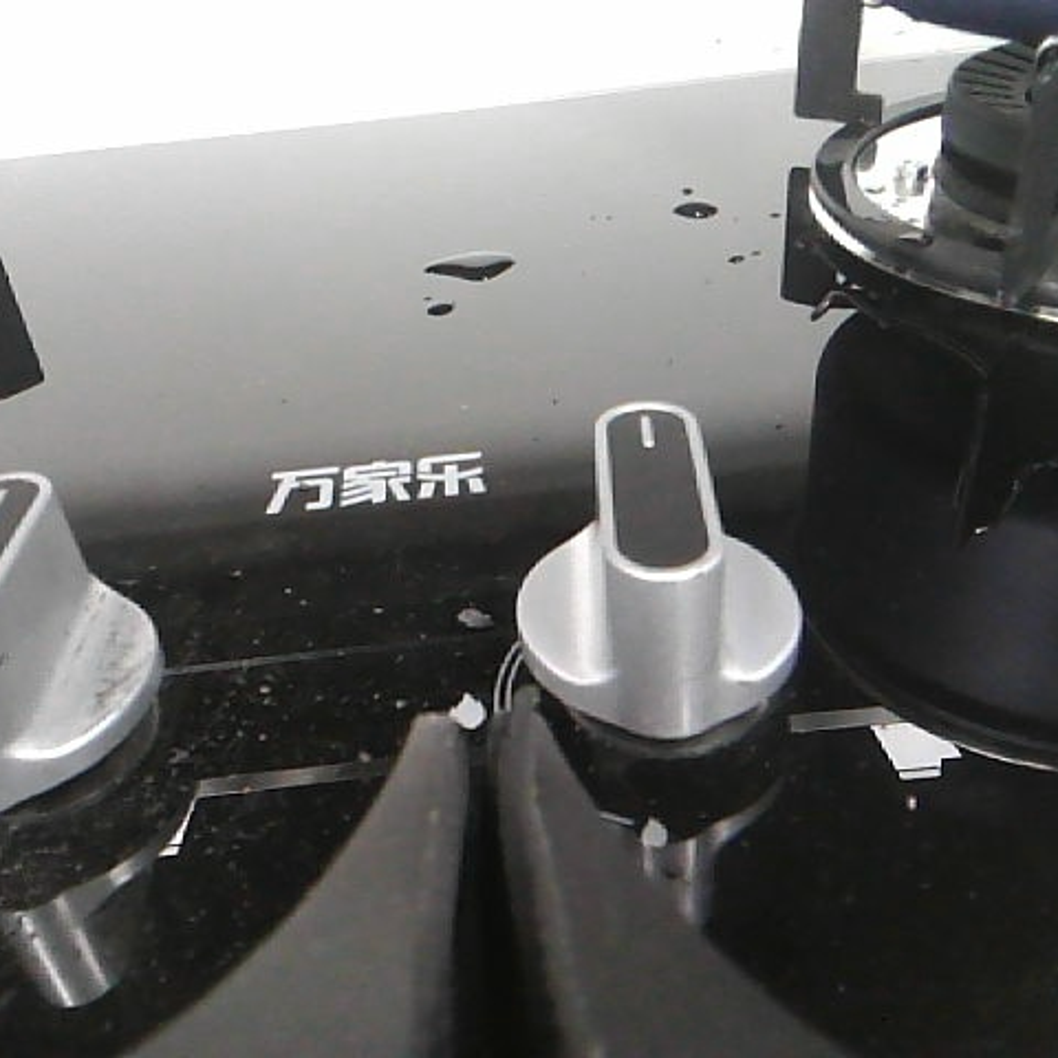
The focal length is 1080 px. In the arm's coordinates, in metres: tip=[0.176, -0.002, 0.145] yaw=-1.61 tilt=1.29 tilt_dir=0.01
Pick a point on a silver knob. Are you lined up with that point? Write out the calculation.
Silver knob: pixel (657, 591)
Spot straight below the gripper: (511, 979)
Gap right in the picture ≈ 0.023 m
Gap up in the picture ≈ 0.028 m
Picture right, in the arm's axes = (cos(yaw), sin(yaw)) = (cos(-1.61), sin(-1.61)) = (-0.039, -0.999)
Picture up, in the arm's axes = (-sin(yaw), cos(yaw)) = (0.999, -0.039)
Move = gap right × picture right + gap up × picture up = 0.023 × (-0.039, -0.999) + 0.028 × (0.999, -0.039) = (0.027, -0.024) m
New position = tip + move = (0.176, -0.002) + (0.027, -0.024) = (0.203, -0.026) m
Length of the move = √(0.027² + (-0.024)²) = 0.036 m
Lined up (within 0.02 m)? 0.036 ≥ 0.02, so no
